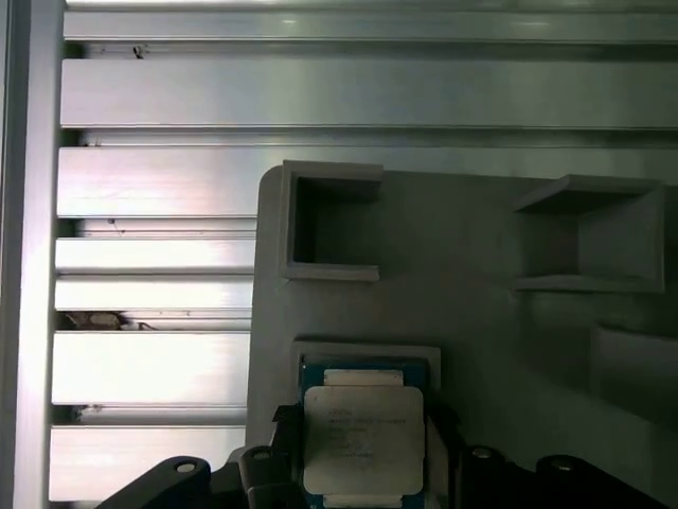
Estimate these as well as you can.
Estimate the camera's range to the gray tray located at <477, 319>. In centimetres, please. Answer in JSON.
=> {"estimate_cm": 17.3}
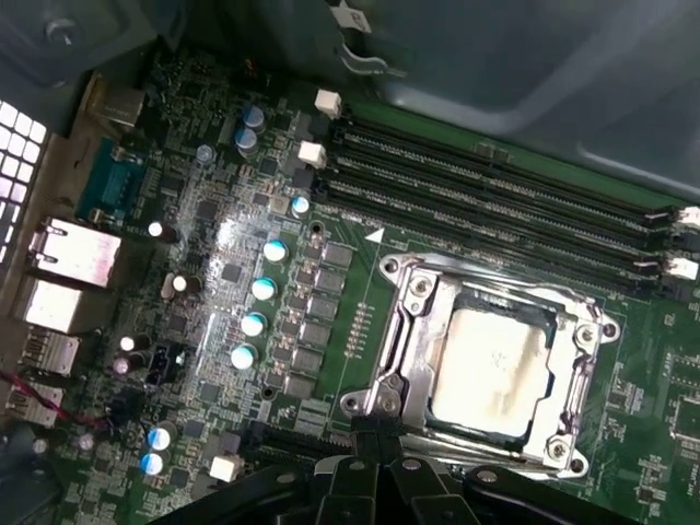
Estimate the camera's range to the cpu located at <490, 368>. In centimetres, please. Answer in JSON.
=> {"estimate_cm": 16.6}
